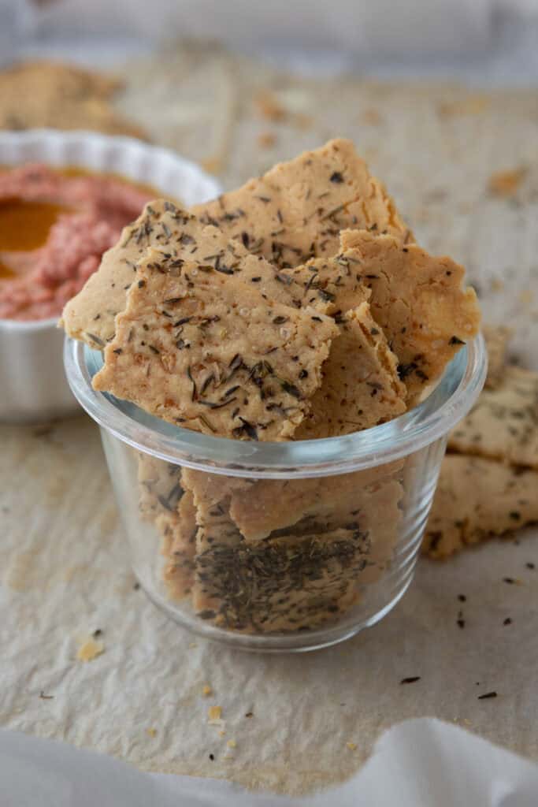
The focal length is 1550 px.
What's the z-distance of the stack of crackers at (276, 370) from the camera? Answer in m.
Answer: About 0.331 metres.
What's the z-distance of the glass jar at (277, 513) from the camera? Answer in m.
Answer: About 0.344 metres.
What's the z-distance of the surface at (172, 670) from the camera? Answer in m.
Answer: About 0.389 metres.
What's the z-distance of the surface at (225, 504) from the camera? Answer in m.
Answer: About 0.348 metres.
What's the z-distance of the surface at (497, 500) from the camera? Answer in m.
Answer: About 0.420 metres.
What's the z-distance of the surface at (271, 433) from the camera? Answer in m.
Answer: About 0.331 metres.
